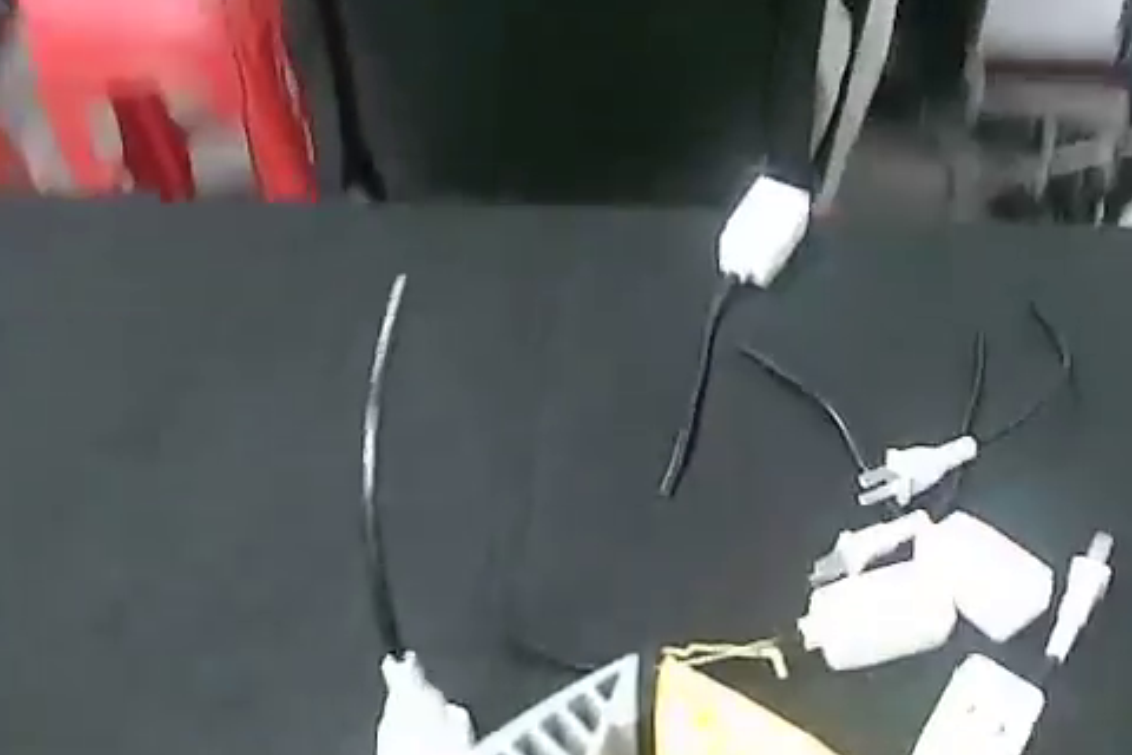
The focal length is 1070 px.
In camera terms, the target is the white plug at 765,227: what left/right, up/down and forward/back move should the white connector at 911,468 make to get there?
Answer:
left by 58 mm; up by 120 mm; forward by 73 mm
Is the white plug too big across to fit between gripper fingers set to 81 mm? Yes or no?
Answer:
no
